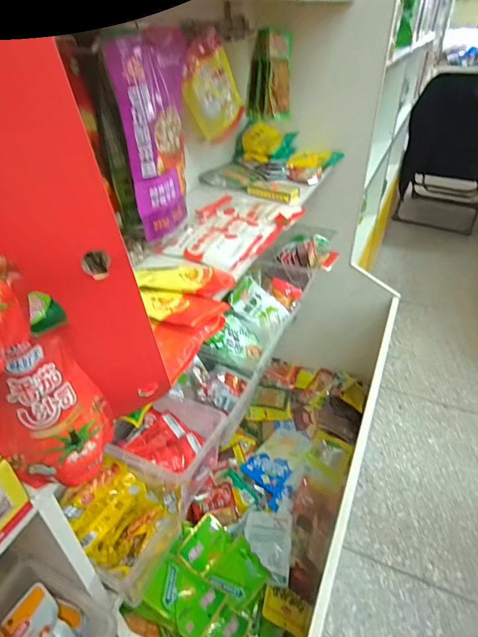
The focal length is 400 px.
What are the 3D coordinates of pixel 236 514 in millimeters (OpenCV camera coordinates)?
(-8, 618, 1253)

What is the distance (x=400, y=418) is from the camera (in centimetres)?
175.5

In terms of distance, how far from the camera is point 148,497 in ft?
2.207

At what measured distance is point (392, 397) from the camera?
186.1cm

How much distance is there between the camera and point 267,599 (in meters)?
1.066

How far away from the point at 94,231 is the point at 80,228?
1.0 centimetres

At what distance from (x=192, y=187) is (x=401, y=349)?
1.522m

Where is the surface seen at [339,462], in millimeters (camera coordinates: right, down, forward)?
(352, 507, 1400)

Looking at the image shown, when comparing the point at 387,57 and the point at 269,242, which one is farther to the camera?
the point at 387,57

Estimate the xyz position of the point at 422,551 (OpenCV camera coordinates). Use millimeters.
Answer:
(601, 765, 1306)

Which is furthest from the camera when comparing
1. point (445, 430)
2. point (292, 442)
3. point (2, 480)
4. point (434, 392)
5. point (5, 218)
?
point (434, 392)

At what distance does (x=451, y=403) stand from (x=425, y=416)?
0.167 meters

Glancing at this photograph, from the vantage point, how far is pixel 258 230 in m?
0.805

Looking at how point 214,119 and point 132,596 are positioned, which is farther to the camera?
point 214,119

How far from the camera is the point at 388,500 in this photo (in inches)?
57.08

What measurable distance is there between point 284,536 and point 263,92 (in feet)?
4.031

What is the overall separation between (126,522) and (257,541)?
0.625 m

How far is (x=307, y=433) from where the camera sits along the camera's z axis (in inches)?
58.83

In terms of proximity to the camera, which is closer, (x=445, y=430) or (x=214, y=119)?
(x=214, y=119)

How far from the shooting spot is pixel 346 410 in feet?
5.144

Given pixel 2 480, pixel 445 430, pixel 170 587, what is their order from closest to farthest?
pixel 2 480 → pixel 170 587 → pixel 445 430

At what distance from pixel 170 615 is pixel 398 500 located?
88.8 centimetres

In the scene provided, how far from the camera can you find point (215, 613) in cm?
99.9
